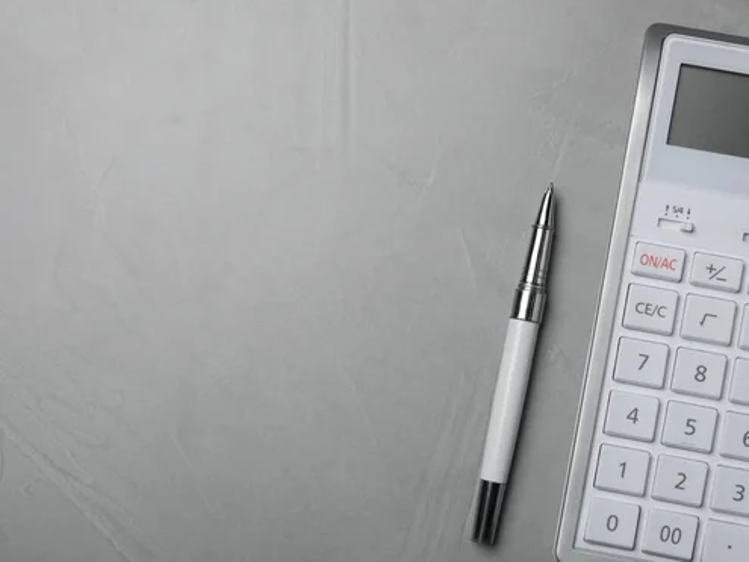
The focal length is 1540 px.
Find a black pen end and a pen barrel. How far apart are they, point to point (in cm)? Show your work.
Black pen end: pixel (487, 512), depth ≈ 56.3 cm
Pen barrel: pixel (509, 400), depth ≈ 56.2 cm
Offset in the image plane ≈ 4.2 cm
Depth offset = 56.3 - 56.2 = 0.1 cm
Straight-line distance = √(offset in the image plane² + depth offset²) = √(4.2² + 0.1²) = 4.2 cm
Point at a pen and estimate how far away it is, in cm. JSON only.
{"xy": [515, 374], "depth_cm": 56.3}
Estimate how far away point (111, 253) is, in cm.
58.3
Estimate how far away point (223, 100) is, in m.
0.58
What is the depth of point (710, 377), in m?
0.55
